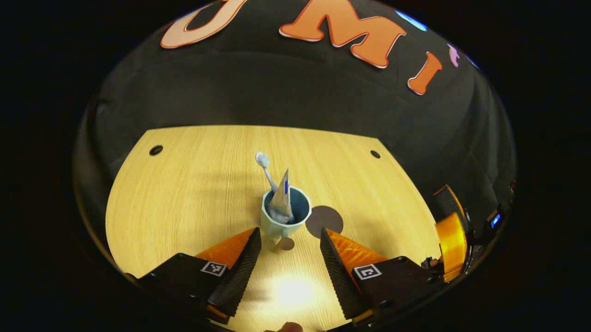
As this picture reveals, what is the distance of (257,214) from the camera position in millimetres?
307

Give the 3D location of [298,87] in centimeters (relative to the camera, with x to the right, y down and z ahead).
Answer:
(0.9, -30.2, 40.7)

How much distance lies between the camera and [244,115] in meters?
0.472

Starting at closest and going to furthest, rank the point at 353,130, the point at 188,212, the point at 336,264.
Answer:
the point at 336,264
the point at 188,212
the point at 353,130

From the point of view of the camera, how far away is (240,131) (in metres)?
0.484

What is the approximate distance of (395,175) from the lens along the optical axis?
0.542 metres

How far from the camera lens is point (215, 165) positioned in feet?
1.214

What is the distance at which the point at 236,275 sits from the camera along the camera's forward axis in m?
0.066

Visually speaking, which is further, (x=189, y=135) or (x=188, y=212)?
(x=189, y=135)

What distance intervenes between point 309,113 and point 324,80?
0.512ft

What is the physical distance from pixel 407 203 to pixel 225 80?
82.3 cm

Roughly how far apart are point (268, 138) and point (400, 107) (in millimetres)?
610

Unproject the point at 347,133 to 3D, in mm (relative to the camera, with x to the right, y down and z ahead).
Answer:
(241, -193, 633)

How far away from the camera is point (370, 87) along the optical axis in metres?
0.412

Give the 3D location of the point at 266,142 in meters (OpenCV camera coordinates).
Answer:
(-0.098, -0.102, 0.475)

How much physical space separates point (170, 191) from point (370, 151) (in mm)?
753

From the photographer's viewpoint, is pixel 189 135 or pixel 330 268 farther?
pixel 189 135

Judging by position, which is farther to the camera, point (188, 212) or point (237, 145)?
point (237, 145)

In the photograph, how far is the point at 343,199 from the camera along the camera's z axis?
1.272 ft

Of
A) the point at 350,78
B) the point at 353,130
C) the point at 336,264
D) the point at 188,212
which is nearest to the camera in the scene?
the point at 336,264

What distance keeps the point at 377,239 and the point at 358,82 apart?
57.4 cm

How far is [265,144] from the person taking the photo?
469 millimetres

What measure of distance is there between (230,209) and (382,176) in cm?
53.1
